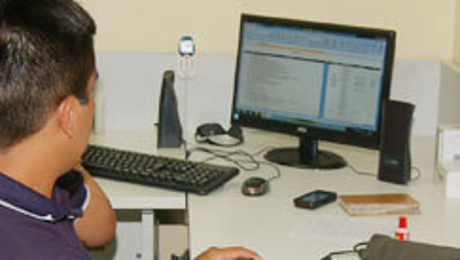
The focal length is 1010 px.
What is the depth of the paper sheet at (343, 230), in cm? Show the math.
Edges: (292, 225), (394, 232)
Physical size: about 23.4 cm
Size in pixels = sqrt((394 - 292)^2 + (232 - 225)^2) = 102 px
Depth = focal length * physical size / size in pixels = 1010 * 23.4 / 102 = 231.7 cm
